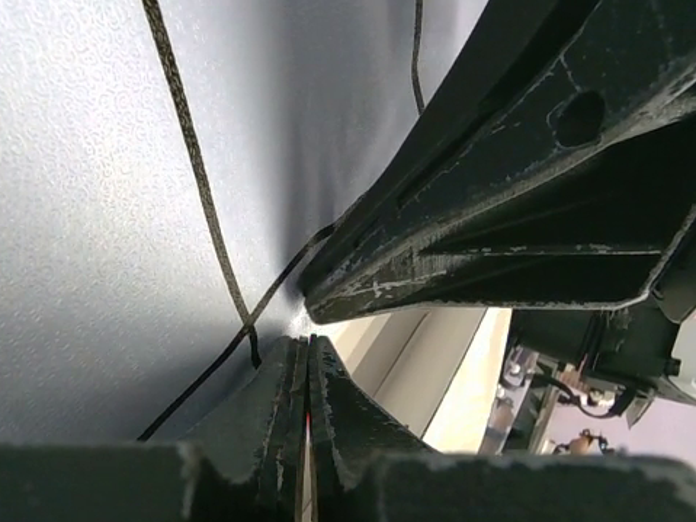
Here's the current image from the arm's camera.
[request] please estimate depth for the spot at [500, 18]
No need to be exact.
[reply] 11 cm
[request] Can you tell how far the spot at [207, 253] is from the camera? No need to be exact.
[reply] 11 cm
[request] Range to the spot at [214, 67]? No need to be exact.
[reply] 10 cm
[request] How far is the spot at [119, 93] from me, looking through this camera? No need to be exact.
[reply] 8 cm
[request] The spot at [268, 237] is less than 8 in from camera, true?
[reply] yes
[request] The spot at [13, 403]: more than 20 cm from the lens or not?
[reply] no
